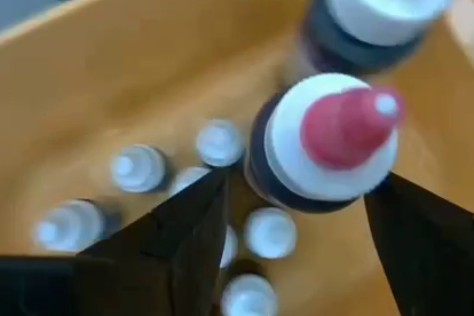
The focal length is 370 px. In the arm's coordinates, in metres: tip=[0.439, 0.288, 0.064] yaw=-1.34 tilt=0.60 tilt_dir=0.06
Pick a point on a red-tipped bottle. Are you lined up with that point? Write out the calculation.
Red-tipped bottle: pixel (332, 139)
Spot straight below the gripper: (286, 184)
Gap right in the image ≈ -0.001 m
Gap up in the image ≈ 0.004 m
Image right, in the arm's axes = (cos(yaw), sin(yaw)) = (cos(-1.34), sin(-1.34)) = (0.229, -0.973)
Image up, in the arm's axes = (-sin(yaw), cos(yaw)) = (0.973, 0.229)
Move = gap right * image right + gap up * image up = -0.001 * (0.229, -0.973) + 0.004 * (0.973, 0.229) = (0.004, 0.002) m
Goal = tip + move = (0.439, 0.288) + (0.004, 0.002) = (0.443, 0.290) m
Length of the move = sqrt(0.004^2 + 0.002^2) = 0.004 m
Lined up (within 0.02 m)? 0.004 < 0.02, so yes
